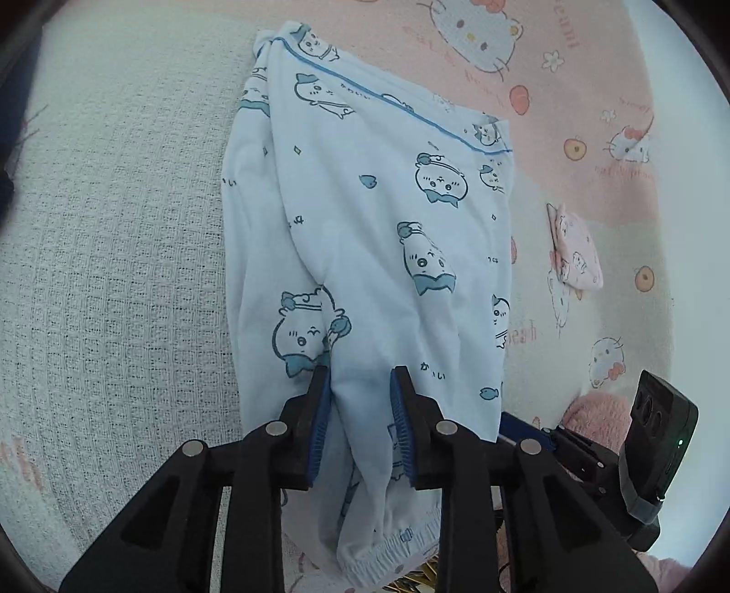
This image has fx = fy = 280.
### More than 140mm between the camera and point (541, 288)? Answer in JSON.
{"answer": true}

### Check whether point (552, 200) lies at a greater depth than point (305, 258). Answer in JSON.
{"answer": true}

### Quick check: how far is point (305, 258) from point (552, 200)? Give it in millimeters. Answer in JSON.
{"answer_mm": 442}

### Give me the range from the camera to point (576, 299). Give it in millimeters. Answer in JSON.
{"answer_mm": 375}

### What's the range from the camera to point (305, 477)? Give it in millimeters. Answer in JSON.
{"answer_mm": 62}

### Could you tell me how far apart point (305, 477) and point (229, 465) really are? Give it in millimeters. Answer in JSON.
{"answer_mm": 22}

